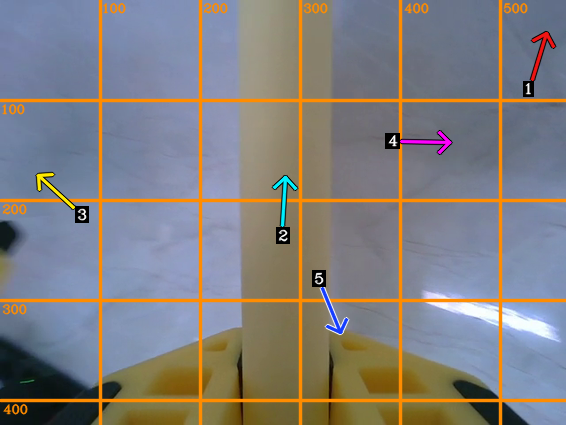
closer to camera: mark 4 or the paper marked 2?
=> Should be the paper marked 2.
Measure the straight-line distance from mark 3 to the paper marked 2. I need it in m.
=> approx 0.301 m
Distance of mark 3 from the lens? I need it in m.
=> I'd say 0.286 m.
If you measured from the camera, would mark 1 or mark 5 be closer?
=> Mark 5, I think.
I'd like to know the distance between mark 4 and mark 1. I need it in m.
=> About 0.046 m, straight-line.
